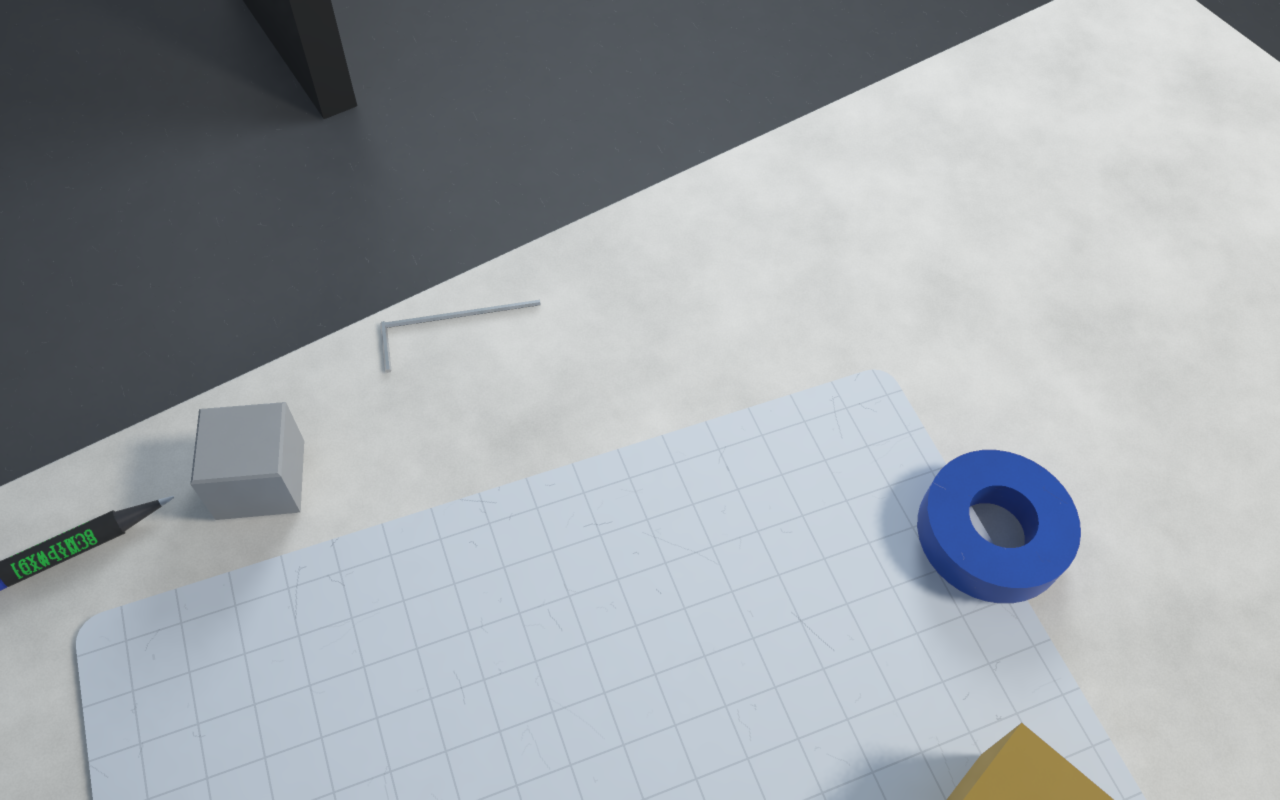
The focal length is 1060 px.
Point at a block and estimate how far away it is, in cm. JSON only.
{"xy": [248, 461], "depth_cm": 47.3}
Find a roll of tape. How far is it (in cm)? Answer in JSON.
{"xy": [978, 555], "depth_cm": 48.0}
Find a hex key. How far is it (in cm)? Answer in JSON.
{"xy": [442, 317], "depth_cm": 56.3}
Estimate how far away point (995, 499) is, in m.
0.511
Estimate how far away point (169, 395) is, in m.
1.496
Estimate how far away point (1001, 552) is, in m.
0.481
